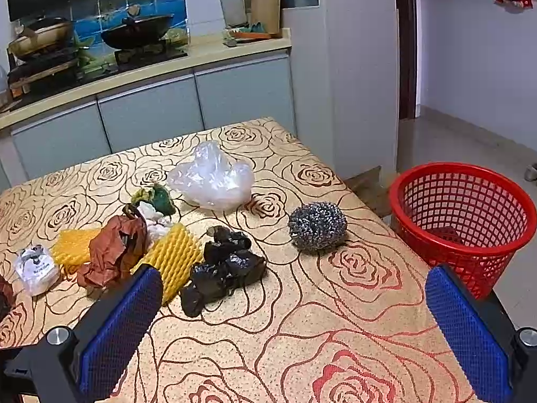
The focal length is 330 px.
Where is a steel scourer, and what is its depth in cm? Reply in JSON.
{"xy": [317, 225], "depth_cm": 31.3}
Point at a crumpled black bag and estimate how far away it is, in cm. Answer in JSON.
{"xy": [221, 268], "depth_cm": 28.1}
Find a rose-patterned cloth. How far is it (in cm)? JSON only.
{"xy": [238, 382], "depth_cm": 21.0}
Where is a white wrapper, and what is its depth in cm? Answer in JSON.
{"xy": [36, 268], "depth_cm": 28.5}
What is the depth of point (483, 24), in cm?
171.8
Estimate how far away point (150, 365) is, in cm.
22.1
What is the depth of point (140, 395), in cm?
19.4
